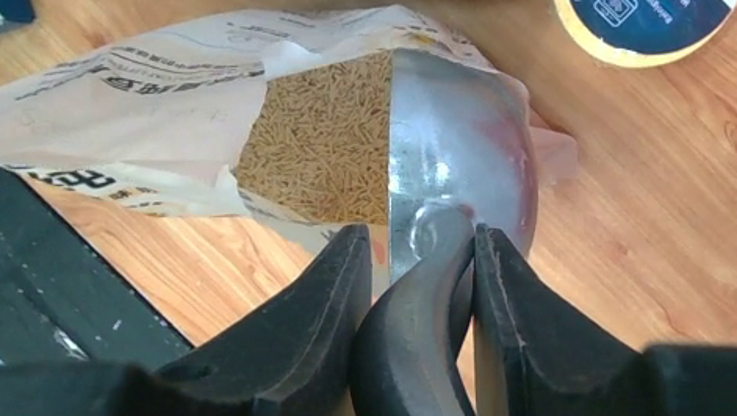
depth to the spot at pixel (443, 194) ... 16 cm
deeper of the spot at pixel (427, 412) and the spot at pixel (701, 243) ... the spot at pixel (701, 243)
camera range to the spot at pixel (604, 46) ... 36 cm
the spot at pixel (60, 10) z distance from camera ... 47 cm
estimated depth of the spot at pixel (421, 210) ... 16 cm
